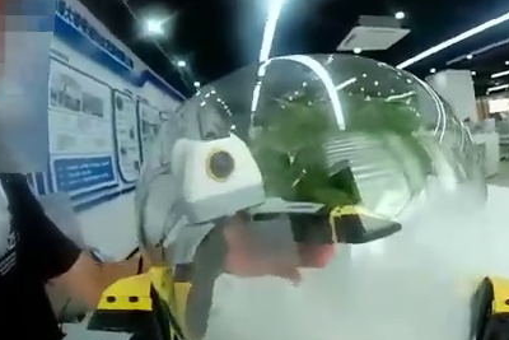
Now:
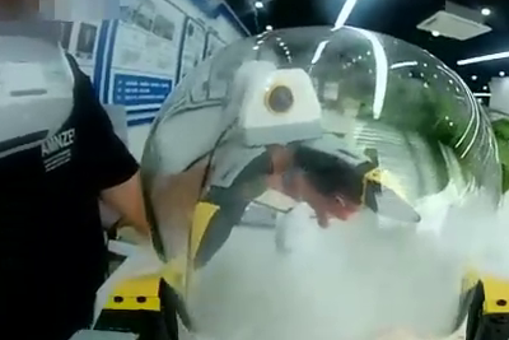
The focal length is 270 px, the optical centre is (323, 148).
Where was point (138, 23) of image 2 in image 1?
[66, 105]
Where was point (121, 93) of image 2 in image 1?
[64, 179]
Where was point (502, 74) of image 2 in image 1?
[433, 71]
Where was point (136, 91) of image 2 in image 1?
[79, 174]
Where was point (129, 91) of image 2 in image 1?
[71, 175]
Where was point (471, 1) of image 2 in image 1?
[385, 8]
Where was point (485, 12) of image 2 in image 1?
[399, 15]
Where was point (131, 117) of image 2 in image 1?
[78, 202]
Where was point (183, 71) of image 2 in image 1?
[121, 146]
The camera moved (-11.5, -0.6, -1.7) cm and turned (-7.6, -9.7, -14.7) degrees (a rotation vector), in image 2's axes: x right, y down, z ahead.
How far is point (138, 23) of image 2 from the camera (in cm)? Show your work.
Same point in image 1: (66, 105)
Lens distortion: too large to triangulate
Depth by eye ≈ 163.0 cm
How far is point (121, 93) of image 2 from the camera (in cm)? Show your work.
Same point in image 1: (64, 179)
Lens distortion: too large to triangulate
Depth by eye ≈ 160.3 cm
